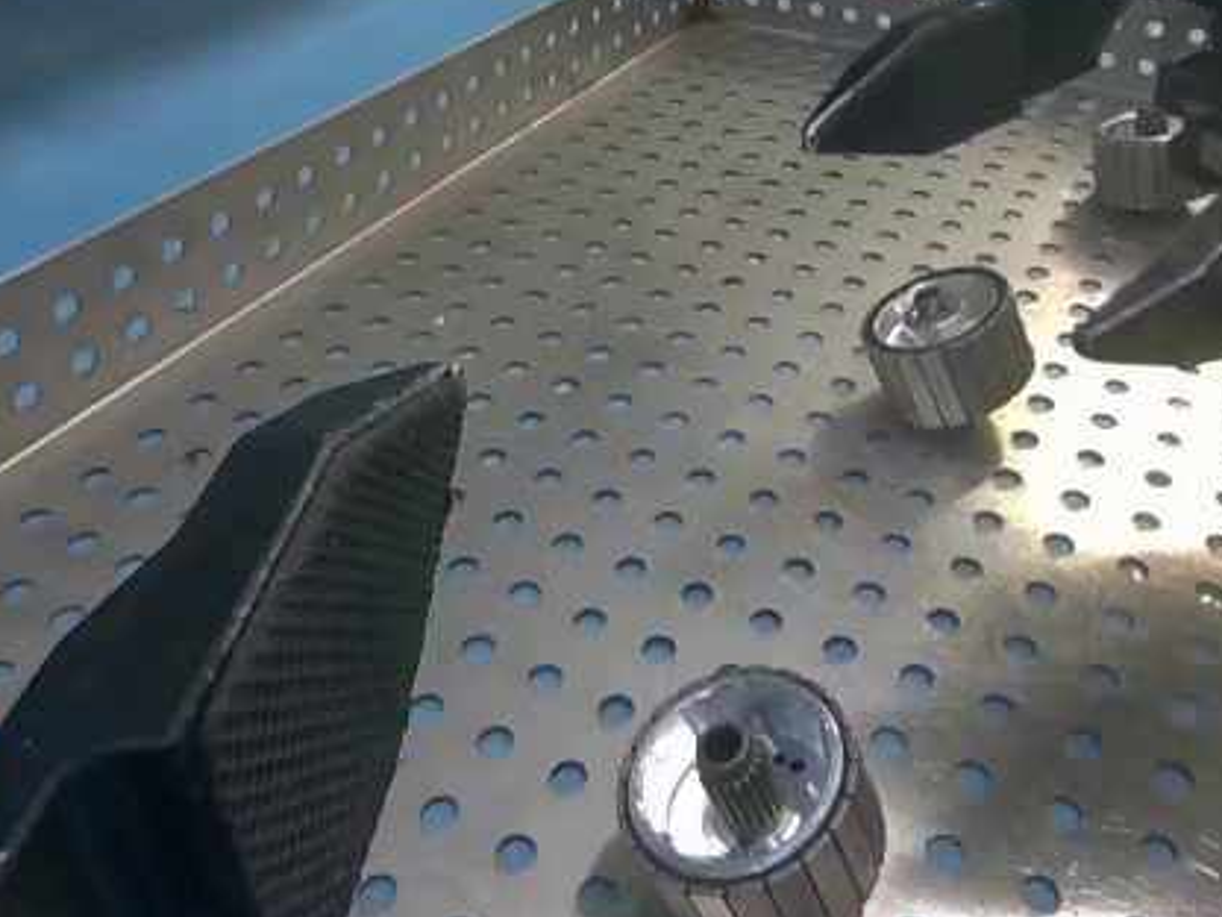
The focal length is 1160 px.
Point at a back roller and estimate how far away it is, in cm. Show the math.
Position in the image: (947, 345)
Opposite edges: (879, 378), (1020, 317)
Apparent size = sqrt((1020 - 879)**2 + (378 - 317)**2) = 154 px
True size ~ 3.4 cm
Depth = focal length * true size / apparent size = 1160 * 3.4 / 154 = 25.6 cm
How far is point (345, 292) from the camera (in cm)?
31.8
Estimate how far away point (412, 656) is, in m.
0.09
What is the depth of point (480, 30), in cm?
48.3
